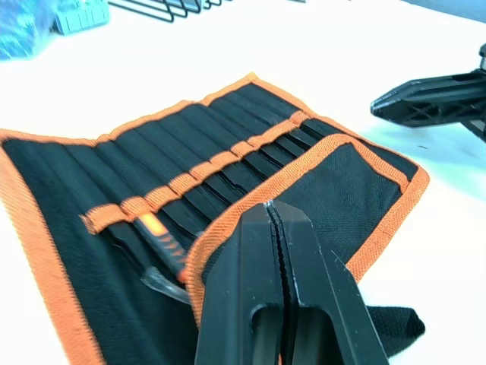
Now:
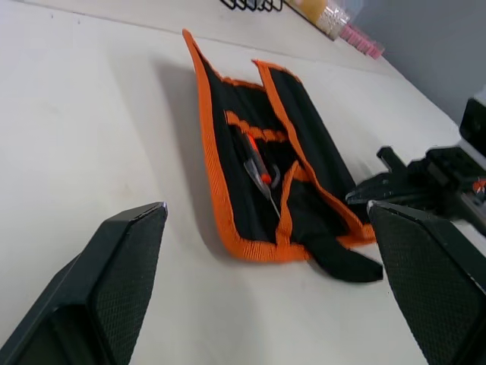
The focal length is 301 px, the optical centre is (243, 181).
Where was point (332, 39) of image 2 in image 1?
[301, 2]
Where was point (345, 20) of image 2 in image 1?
out of view
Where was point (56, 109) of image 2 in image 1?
out of view
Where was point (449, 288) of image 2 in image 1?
on the gripper
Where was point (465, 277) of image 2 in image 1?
on the gripper
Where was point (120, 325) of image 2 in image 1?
on the gripper
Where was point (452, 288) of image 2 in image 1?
on the gripper
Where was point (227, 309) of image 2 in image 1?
out of view
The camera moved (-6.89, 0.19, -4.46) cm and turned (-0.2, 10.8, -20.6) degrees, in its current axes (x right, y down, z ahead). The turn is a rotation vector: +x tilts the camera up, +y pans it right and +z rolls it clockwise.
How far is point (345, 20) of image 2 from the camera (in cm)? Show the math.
Match in image 1: out of view, so can't triangulate
Estimated depth ~ 56.0 cm
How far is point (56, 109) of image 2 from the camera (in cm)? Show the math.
Match in image 1: out of view, so can't triangulate
Estimated depth ~ 16.0 cm
